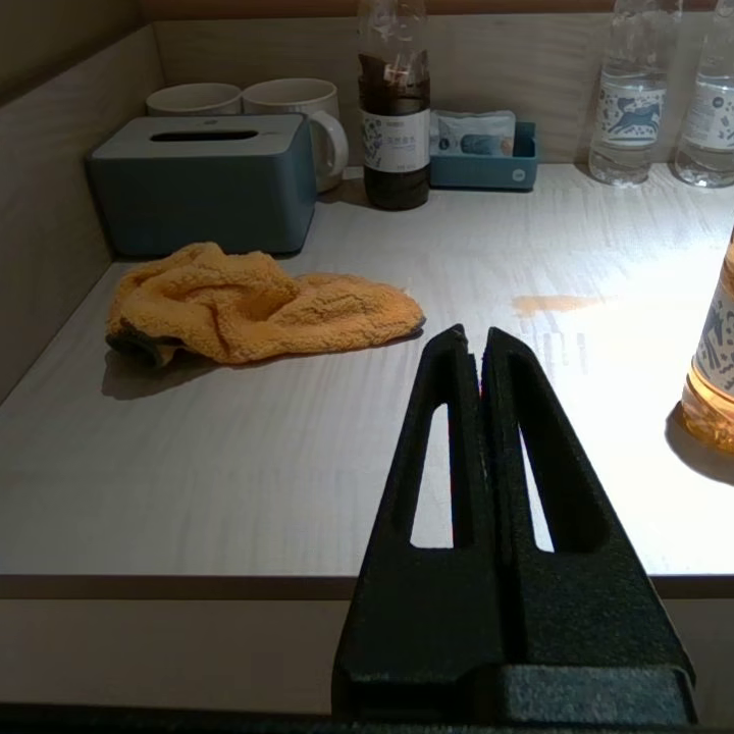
(1) Pick the nearer of the cloth and the grey tissue box seen at (203,179).
Solution: cloth
(2) The cloth width? (Unit: cm)
Solution: 7.1
(3) Measure longest side of the cloth. (Unit: cm)
Solution: 19.6
